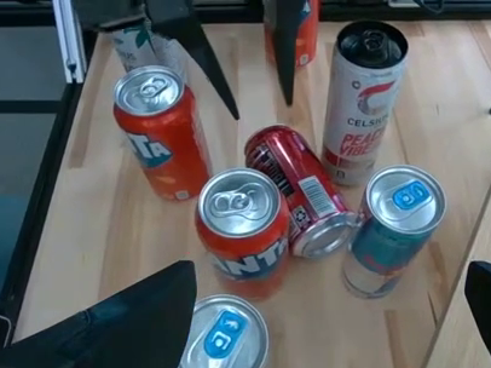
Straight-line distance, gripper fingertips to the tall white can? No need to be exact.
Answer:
It's 22 centimetres.
